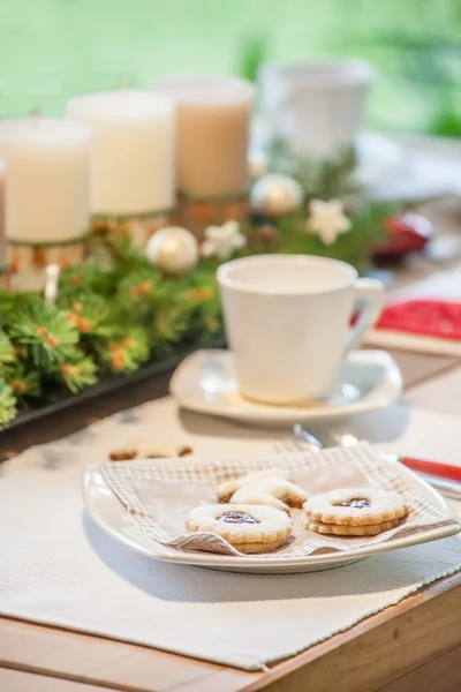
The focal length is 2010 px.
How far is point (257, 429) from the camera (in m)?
1.254
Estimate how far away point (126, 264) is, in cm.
136.8
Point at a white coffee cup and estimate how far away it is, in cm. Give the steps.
Pixel: (293, 323)
Edge pixels: (236, 377), (352, 266)
Apparent span = sqrt((352 - 236)^2 + (377 - 266)^2) = 161 px
Real span: about 9.9 cm
Distance = focal length * real span / apparent span = 2010 * 9.9 / 161 = 123.6 cm
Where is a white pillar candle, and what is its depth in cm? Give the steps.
Pixel: (129, 150)
Edge pixels: (118, 91), (142, 212)
Apparent span = sqrt((142 - 118)^2 + (212 - 91)^2) = 123 px
Real span: about 8.9 cm
Distance = focal length * real span / apparent span = 2010 * 8.9 / 123 = 145.4 cm
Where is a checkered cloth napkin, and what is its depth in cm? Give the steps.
Pixel: (310, 471)
Edge pixels: (113, 491), (452, 519)
Apparent span = sqrt((452 - 113)^2 + (519 - 491)^2) = 340 px
Real span: about 18.9 cm
Distance = focal length * real span / apparent span = 2010 * 18.9 / 340 = 111.7 cm
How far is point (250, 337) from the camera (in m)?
1.240
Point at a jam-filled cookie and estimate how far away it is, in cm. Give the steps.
Pixel: (243, 525)
Edge pixels: (188, 517), (291, 533)
Apparent span = sqrt((291 - 188)^2 + (533 - 517)^2) = 104 px
Real span: about 5.4 cm
Distance = focal length * real span / apparent span = 2010 * 5.4 / 104 = 104.4 cm
